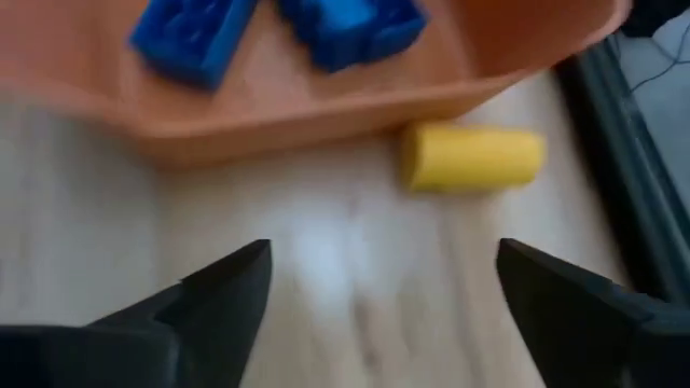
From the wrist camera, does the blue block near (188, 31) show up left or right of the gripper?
Confirmed: left.
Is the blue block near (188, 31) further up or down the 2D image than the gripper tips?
The blue block near (188, 31) is further up in the 2D image.
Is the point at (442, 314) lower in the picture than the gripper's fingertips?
Yes.
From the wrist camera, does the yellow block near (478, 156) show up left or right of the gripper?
Confirmed: right.
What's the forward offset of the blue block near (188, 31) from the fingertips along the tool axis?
7.0 centimeters along the approach axis.
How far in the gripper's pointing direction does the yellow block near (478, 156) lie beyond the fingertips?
About 6.5 centimeters along the axis.
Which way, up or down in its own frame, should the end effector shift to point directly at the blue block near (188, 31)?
It's up.
